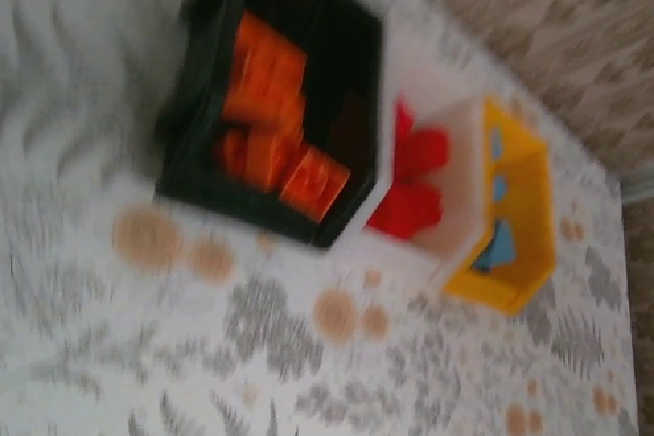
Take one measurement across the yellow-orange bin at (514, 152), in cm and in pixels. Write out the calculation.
Actual size ~ 18.0 cm
Edges: (493, 306), (529, 132)
Apparent size = sqrt((529 - 493)**2 + (306 - 132)**2) = 178 px
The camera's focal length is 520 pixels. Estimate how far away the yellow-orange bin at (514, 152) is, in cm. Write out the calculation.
Distance from the camera = focal length * actual size / apparent size = 520 * 18.0 / 178 = 52.6 cm
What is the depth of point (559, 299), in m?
0.670
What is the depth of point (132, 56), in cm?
31.6
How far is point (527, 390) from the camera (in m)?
0.572
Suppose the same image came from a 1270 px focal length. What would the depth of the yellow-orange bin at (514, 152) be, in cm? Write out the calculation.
Distance from the camera = focal length * actual size / apparent size = 1270 * 18.0 / 178 = 128.4 cm
